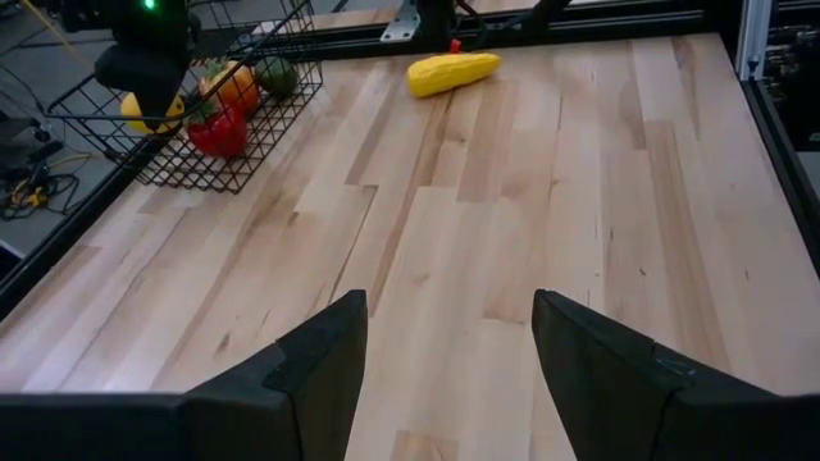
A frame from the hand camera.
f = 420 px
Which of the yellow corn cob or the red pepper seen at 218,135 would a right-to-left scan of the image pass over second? the red pepper
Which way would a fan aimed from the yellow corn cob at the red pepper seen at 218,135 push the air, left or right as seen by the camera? left
